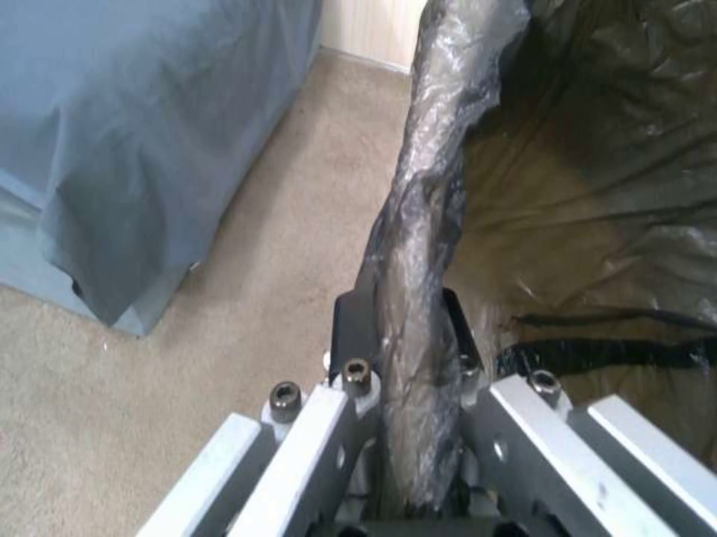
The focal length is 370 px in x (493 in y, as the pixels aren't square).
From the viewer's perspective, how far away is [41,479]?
1.311ft

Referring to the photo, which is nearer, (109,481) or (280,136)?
(109,481)

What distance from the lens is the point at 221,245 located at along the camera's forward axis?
1.968 ft

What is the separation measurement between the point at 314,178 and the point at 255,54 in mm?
241

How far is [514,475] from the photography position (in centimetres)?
8.4

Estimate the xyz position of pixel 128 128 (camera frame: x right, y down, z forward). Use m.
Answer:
(-0.193, -0.095, 0.309)

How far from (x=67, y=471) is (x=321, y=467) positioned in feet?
1.559

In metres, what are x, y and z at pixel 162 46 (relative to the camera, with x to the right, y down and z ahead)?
(-0.185, -0.165, 0.346)

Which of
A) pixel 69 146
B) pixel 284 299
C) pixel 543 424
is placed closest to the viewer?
pixel 543 424

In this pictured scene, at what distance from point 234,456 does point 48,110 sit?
0.980 feet

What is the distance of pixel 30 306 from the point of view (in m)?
0.495

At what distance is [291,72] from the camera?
62.4cm

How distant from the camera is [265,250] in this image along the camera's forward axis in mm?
606

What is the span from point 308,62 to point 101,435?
586mm

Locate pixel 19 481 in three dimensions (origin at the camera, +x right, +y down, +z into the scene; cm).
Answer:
(-36.4, 16.6, 39.6)

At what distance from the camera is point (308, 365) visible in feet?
1.671

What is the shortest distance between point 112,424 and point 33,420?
0.278ft

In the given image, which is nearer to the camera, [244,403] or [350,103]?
[244,403]

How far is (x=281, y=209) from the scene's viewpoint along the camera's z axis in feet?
2.156

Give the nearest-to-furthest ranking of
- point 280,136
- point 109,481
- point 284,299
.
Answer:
point 109,481 < point 284,299 < point 280,136

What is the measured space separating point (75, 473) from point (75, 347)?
13.2 cm

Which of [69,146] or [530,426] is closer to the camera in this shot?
[530,426]

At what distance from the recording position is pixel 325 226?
0.649 m
